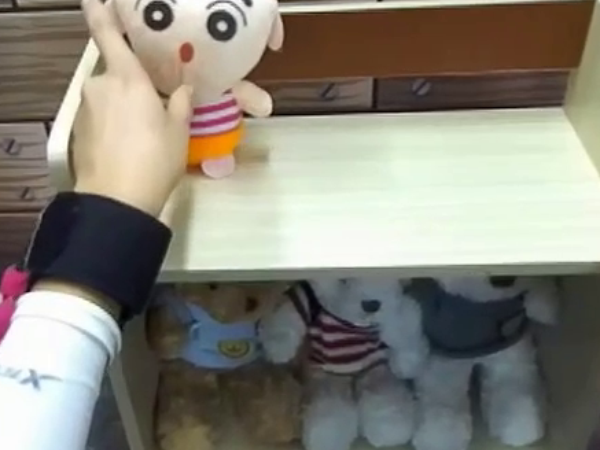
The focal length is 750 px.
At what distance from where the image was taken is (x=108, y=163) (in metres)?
0.42

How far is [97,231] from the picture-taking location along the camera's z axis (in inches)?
15.23

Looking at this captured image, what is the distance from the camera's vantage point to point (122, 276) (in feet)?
1.30

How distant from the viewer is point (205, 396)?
28.64 inches

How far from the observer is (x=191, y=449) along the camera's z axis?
69.9 cm

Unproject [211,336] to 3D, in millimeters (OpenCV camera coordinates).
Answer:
(-85, 108, 711)

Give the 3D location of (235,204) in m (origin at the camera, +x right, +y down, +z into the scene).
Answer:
(-0.051, -0.016, 0.580)

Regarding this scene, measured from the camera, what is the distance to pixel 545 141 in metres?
0.64

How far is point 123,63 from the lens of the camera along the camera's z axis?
1.509 ft

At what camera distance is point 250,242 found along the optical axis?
54.6cm

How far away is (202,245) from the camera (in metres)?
0.54
